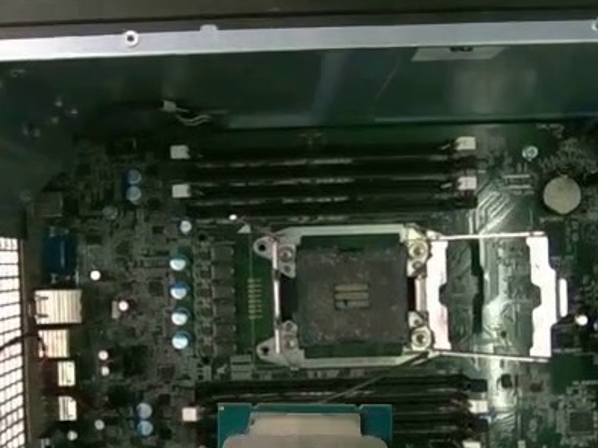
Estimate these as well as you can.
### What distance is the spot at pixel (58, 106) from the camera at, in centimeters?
25.3 centimeters.

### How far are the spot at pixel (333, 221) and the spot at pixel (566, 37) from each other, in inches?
6.4 inches.

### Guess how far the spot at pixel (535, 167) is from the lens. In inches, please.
13.0 inches.

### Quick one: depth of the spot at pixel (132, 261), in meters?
0.319 meters.

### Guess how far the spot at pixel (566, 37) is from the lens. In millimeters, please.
184 millimeters.

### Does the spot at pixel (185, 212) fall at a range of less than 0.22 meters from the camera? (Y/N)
N.

